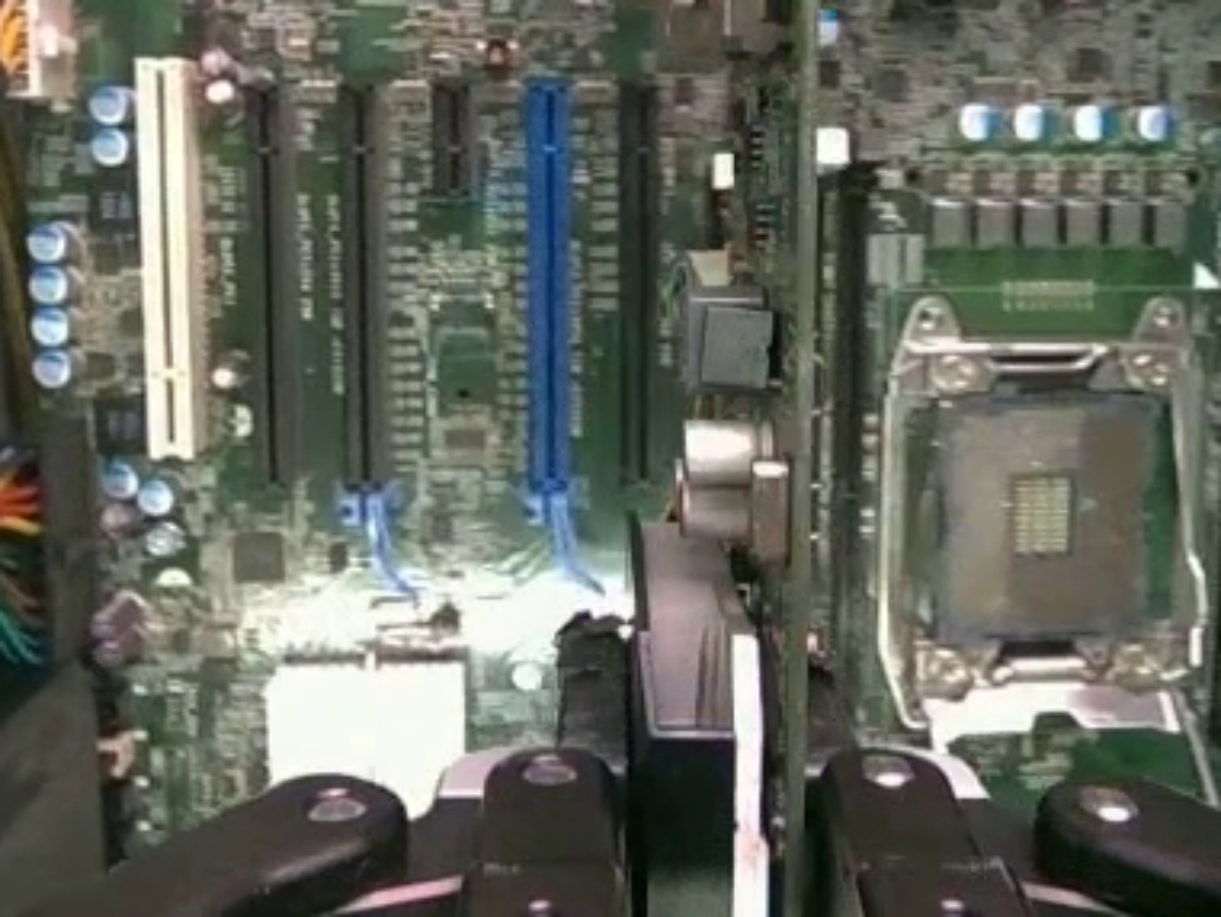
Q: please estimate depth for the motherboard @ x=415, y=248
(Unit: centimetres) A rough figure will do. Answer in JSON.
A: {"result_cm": 28}
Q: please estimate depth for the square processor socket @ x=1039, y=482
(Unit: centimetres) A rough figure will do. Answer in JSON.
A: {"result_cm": 29}
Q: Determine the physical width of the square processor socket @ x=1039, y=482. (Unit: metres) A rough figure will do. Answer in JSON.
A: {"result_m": 0.05}
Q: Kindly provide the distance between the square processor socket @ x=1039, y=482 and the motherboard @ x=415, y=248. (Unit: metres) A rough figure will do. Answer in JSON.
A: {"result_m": 0.15}
